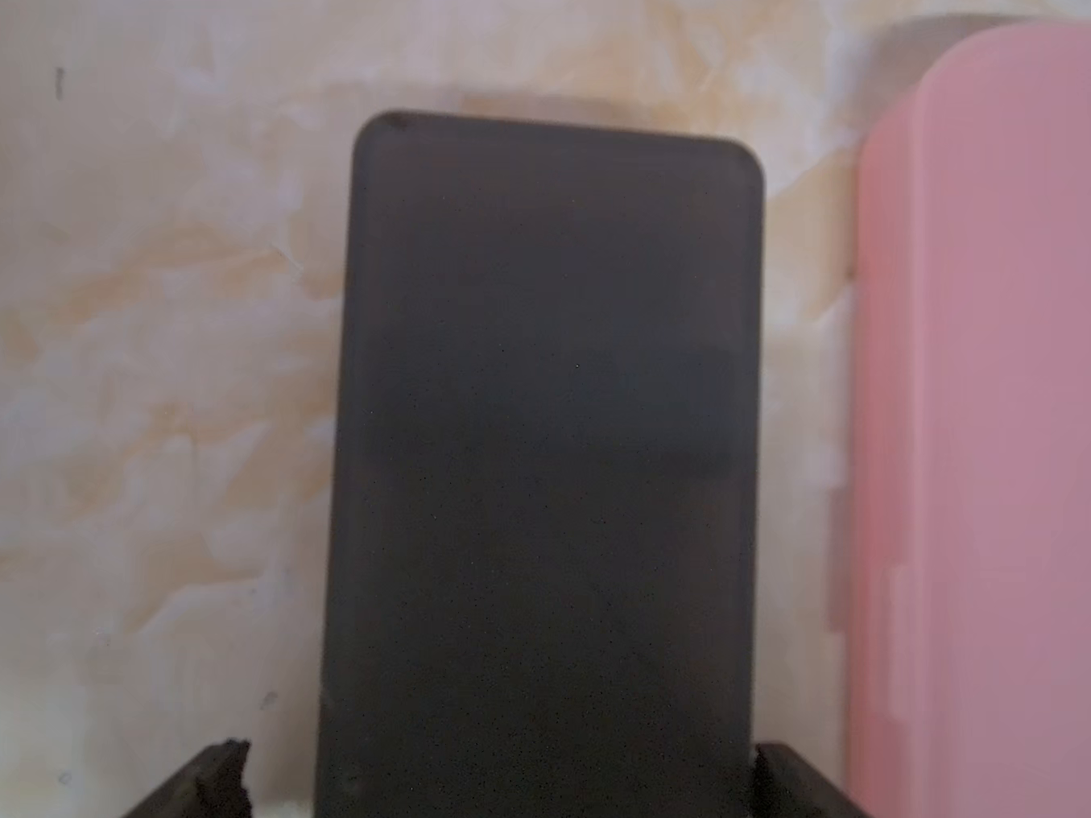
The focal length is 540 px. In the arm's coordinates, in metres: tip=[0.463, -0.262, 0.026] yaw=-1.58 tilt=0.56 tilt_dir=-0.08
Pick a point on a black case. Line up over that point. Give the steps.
Black case: at (535, 739)
Where the gripper would land: (492, 774)
Offset right in the picture: about 0.007 m
Offset up in the picture: about 0.011 m
Picture right, in the arm's axes = (cos(yaw), sin(yaw)) = (cos(-1.58), sin(-1.58)) = (-0.009, -1.000)
Picture up, in the arm's axes = (-sin(yaw), cos(yaw)) = (1.000, -0.009)
Move = offset right * picture right + offset up * picture up = 0.007 * (-0.009, -1.000) + 0.011 * (1.000, -0.009) = (0.011, -0.007) m
New position = tip + move = (0.463, -0.262) + (0.011, -0.007) = (0.474, -0.269) m
Length of the move = sqrt(0.011^2 + (-0.007)^2) = 0.013 m
Lined up before moving (within 0.02 m)? 0.013 < 0.02, so yes
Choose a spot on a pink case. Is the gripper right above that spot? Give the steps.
Pink case: at (1055, 635)
Where the gripper would land: (492, 774)
Offset right in the picture: about 0.100 m
Offset up in the picture: about 0.022 m
Picture right, in the arm's axes = (cos(yaw), sin(yaw)) = (cos(-1.58), sin(-1.58)) = (-0.009, -1.000)
Picture up, in the arm's axes = (-sin(yaw), cos(yaw)) = (1.000, -0.009)
Move = offset right * picture right + offset up * picture up = 0.100 * (-0.009, -1.000) + 0.022 * (1.000, -0.009) = (0.021, -0.100) m
New position = tip + move = (0.463, -0.262) + (0.021, -0.100) = (0.484, -0.362) m
Length of the move = sqrt(0.021^2 + (-0.100)^2) = 0.102 m
Lined up (within 0.02 m)? 0.102 >= 0.02, so no
